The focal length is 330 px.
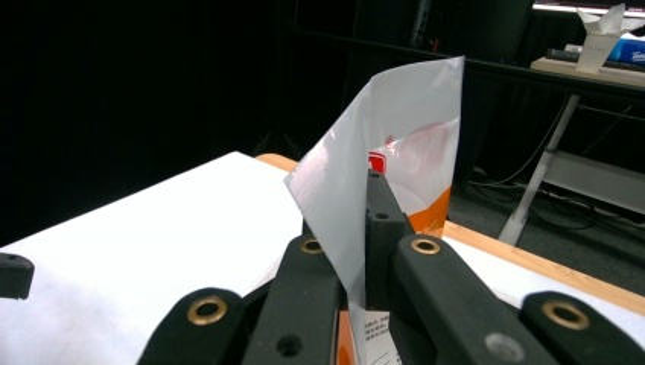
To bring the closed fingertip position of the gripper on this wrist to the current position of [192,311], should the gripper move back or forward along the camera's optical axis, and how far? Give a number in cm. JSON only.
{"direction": "back", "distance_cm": 5.6}

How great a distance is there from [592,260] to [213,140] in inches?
62.94

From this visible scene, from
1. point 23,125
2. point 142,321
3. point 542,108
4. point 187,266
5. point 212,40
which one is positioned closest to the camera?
point 142,321

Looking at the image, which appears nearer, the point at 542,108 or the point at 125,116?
the point at 125,116

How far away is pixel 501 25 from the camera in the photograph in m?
1.249

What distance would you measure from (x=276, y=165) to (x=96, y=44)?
0.650 metres

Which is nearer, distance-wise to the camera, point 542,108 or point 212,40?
point 212,40

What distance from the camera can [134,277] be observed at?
0.981 feet

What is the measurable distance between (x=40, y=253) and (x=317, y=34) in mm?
1059

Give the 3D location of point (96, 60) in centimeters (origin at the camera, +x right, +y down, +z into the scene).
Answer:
(-57.0, -30.9, 83.0)

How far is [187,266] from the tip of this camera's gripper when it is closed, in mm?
255

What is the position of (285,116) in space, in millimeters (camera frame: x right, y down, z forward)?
(-158, -284, 1429)

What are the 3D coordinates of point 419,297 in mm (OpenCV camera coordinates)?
(18, 21, 60)

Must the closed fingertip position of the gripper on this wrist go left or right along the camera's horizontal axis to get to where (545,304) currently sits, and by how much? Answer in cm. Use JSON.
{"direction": "right", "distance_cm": 3.0}

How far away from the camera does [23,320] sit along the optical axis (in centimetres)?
25.7

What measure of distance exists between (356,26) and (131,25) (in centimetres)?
72.8

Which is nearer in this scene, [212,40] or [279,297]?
[279,297]

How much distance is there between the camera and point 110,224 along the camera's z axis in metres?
0.361

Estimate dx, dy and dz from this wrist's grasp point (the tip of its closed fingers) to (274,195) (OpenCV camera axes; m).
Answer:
(-0.070, 0.011, 0.317)

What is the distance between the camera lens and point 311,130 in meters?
1.435

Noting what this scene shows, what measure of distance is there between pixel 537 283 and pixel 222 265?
1.027 feet

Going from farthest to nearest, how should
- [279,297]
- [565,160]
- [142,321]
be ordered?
[565,160], [142,321], [279,297]

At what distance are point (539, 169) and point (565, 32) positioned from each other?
575 mm

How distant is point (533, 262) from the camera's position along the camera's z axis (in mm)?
376

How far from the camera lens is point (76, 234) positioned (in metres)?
0.342

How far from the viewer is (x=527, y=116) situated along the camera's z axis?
1609 millimetres

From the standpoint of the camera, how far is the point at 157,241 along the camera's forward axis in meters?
0.342
